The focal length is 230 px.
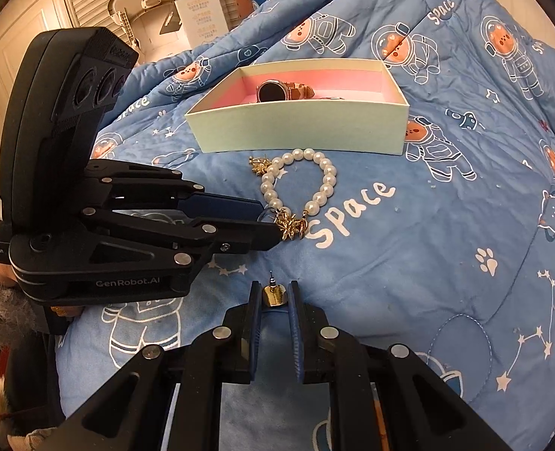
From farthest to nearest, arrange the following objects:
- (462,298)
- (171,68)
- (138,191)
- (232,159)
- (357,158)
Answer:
(171,68) > (232,159) > (357,158) > (138,191) > (462,298)

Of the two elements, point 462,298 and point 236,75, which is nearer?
point 462,298

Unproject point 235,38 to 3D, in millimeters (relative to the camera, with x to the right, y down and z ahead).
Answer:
(-67, -308, 285)

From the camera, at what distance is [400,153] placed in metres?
0.171

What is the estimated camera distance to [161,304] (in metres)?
0.122

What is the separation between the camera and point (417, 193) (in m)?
0.145

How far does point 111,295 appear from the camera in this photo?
0.229 feet

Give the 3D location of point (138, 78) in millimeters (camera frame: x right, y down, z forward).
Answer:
(-240, -258, 290)

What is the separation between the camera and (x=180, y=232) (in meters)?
0.099

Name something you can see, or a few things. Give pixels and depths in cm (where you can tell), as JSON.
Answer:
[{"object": "cabinet door", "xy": [28, 34]}, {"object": "gold bow earring", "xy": [260, 165], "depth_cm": 18.9}, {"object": "pearl bracelet", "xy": [300, 184]}, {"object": "white carton", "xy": [202, 14]}, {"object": "gold stud earring", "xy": [273, 295], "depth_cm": 11.8}, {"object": "rose-gold watch", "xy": [271, 91], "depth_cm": 23.6}]

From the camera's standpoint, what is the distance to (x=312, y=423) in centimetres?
7.7

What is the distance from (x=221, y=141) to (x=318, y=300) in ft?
0.559

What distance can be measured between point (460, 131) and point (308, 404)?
288 mm

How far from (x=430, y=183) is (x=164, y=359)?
19.3 cm

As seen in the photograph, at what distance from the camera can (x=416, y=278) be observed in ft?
0.364

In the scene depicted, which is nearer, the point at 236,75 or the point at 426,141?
the point at 426,141

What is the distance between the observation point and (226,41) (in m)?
0.288

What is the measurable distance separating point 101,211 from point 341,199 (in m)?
0.144
